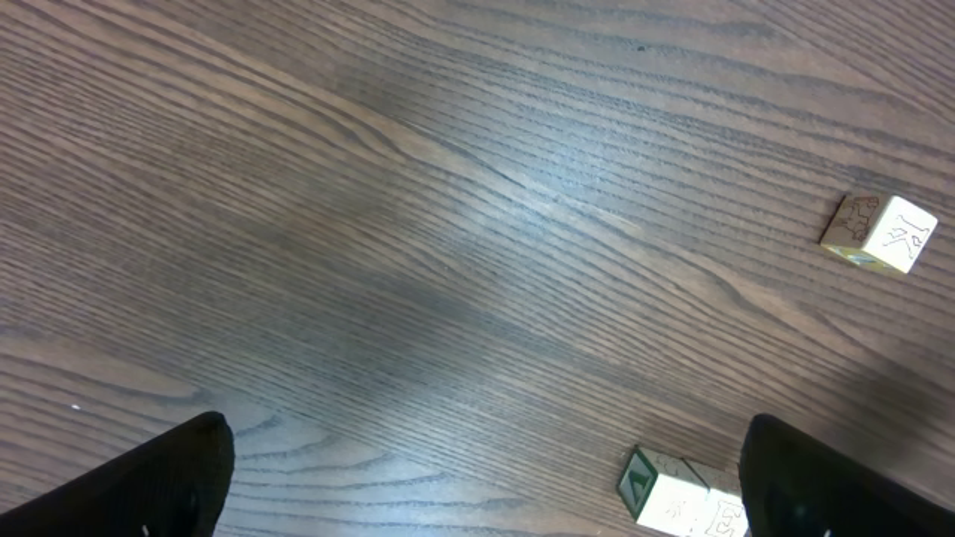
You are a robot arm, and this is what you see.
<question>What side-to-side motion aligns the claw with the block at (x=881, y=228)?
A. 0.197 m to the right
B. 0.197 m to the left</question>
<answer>A.</answer>
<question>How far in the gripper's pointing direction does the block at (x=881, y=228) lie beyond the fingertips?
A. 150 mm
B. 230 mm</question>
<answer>A.</answer>
